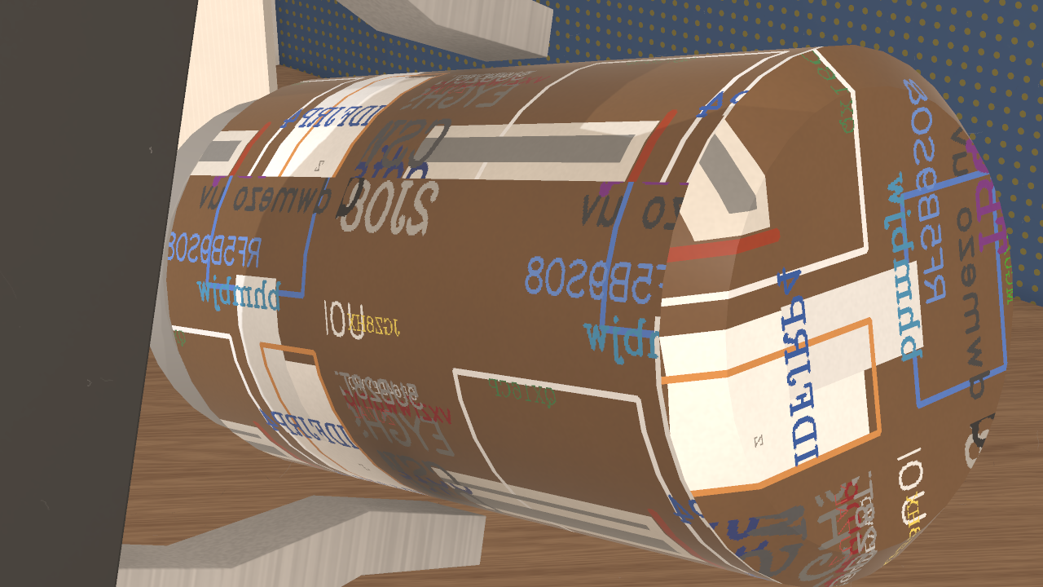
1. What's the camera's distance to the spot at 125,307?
8.3 inches.
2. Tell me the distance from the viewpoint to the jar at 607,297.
8.7 inches.
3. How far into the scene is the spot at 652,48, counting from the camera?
120.1 inches.
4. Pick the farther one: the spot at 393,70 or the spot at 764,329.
The spot at 393,70.
